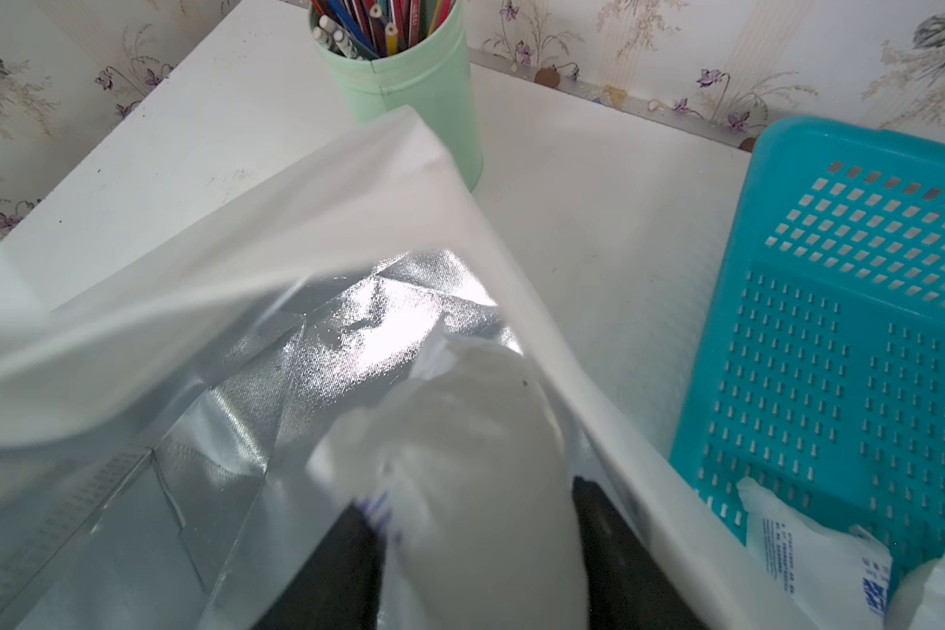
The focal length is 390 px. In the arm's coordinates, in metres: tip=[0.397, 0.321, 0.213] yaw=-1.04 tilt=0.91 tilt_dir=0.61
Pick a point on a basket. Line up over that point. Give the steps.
Basket: pixel (879, 354)
Spot straight below the gripper: (504, 487)
Offset right in the image ~ 0.279 m
Offset up in the image ~ 0.083 m
Image right, in the arm's axes = (cos(yaw), sin(yaw)) = (cos(-1.04), sin(-1.04)) = (0.506, -0.862)
Image up, in the arm's axes = (-sin(yaw), cos(yaw)) = (0.862, 0.506)
Move = offset right * image right + offset up * image up = 0.279 * (0.506, -0.862) + 0.083 * (0.862, 0.506) = (0.213, -0.199) m
New position = tip + move = (0.397, 0.321) + (0.213, -0.199) = (0.610, 0.122) m
Length of the move = sqrt(0.213**2 + (-0.199)**2) = 0.291 m
Lined up to begin with (within 0.02 m)? 0.291 >= 0.02, so no
